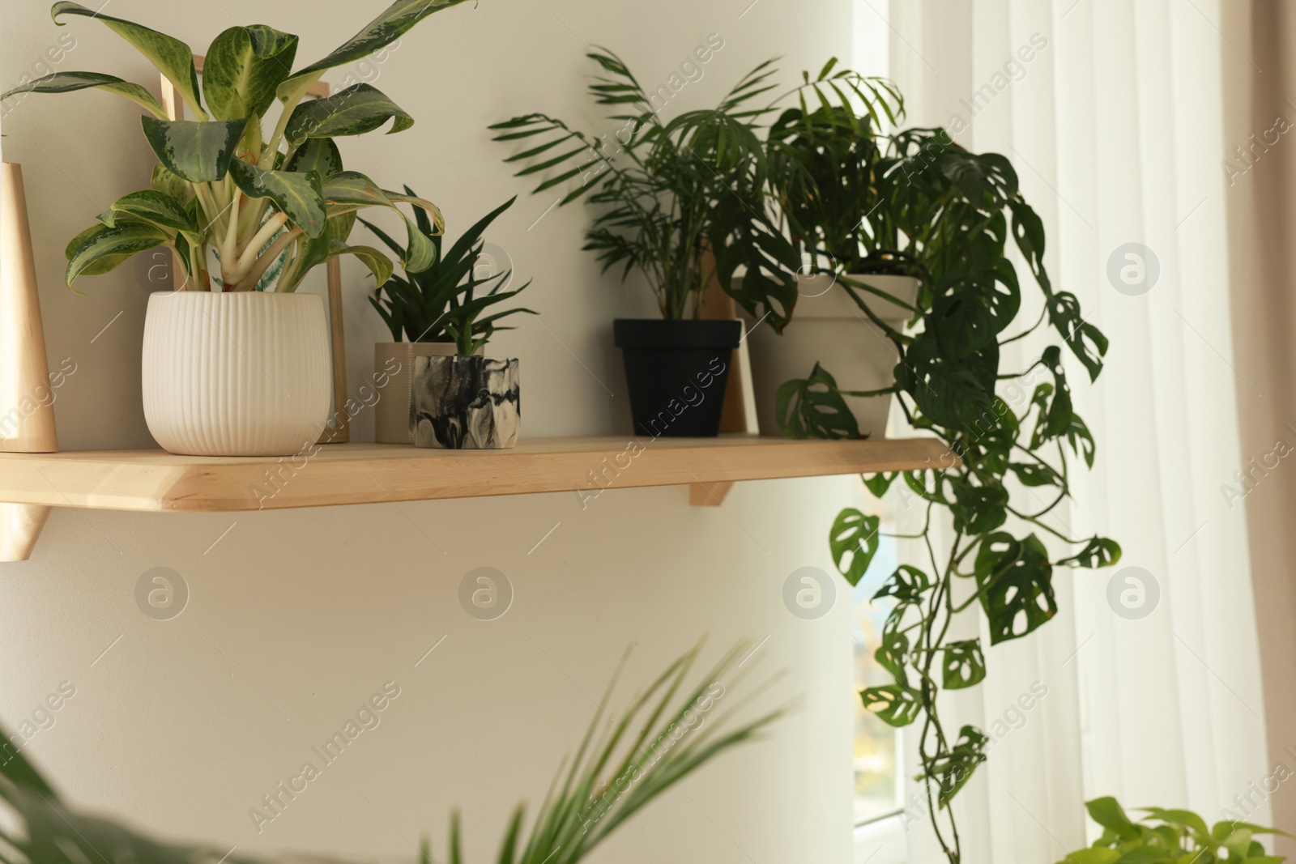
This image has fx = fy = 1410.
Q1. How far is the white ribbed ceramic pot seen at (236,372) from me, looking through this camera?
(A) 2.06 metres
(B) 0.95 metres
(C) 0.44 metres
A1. B

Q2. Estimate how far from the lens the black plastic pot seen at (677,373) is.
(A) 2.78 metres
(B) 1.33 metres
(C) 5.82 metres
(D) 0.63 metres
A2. B

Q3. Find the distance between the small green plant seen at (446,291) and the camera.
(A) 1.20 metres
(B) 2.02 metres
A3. A

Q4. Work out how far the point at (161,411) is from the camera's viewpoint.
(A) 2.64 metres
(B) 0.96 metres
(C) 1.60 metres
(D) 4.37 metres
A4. B

